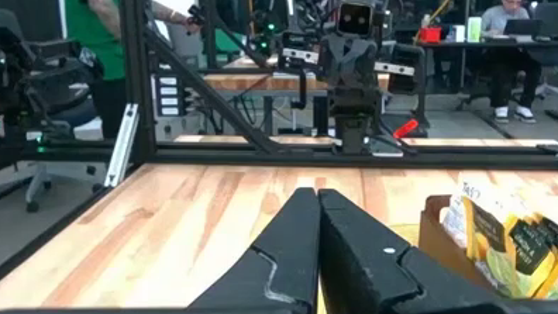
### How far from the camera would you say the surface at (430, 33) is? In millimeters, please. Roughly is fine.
4120 millimetres

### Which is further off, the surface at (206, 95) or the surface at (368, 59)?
the surface at (206, 95)

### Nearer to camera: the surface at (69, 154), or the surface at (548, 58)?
the surface at (69, 154)

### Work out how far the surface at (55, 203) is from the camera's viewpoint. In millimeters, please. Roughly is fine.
2764 millimetres

